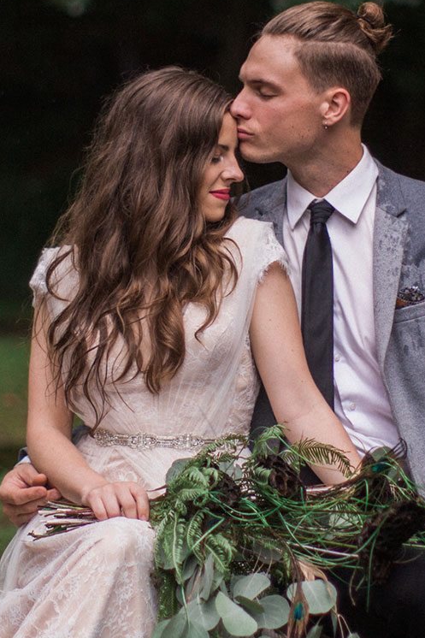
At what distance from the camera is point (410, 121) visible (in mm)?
7201

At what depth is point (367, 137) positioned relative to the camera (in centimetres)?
736

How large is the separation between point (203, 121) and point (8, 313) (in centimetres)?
486

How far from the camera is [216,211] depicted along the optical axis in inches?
129

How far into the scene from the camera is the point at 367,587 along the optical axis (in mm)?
2762

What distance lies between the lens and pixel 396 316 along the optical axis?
3267 mm

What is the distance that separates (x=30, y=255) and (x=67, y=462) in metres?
5.32

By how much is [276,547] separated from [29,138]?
634 cm

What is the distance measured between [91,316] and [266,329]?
0.50m

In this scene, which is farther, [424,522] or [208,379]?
[208,379]

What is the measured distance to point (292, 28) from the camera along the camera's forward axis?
352 cm

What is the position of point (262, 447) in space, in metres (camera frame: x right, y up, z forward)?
(0.12, -0.31, 2.70)

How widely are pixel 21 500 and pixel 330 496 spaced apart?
35.2 inches

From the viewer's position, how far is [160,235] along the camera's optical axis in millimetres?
3173

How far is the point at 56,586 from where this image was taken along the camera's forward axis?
8.86 feet

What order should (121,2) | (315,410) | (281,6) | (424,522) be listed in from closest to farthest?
(424,522), (315,410), (281,6), (121,2)

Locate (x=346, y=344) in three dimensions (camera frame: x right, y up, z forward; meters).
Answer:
(0.41, -0.08, 3.40)

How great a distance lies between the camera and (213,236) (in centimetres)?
326

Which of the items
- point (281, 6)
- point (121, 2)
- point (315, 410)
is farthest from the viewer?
point (121, 2)

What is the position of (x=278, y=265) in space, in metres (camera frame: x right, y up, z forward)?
(0.19, 0.15, 3.23)

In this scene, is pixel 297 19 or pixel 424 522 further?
pixel 297 19

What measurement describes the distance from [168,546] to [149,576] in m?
0.19

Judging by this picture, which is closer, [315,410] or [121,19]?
[315,410]
